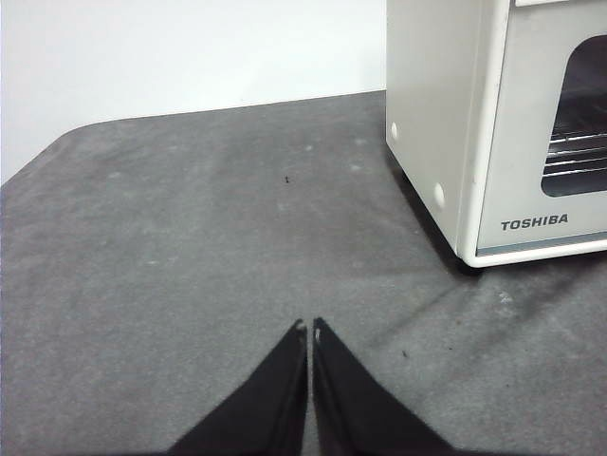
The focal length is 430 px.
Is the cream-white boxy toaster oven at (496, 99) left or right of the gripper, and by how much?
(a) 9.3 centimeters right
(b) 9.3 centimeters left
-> (a) 9.3 centimeters right
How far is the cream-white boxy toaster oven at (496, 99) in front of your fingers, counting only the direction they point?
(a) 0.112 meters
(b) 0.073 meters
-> (a) 0.112 meters
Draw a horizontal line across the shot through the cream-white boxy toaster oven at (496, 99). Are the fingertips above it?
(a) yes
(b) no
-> (b) no
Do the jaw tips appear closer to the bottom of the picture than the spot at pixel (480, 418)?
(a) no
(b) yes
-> (a) no
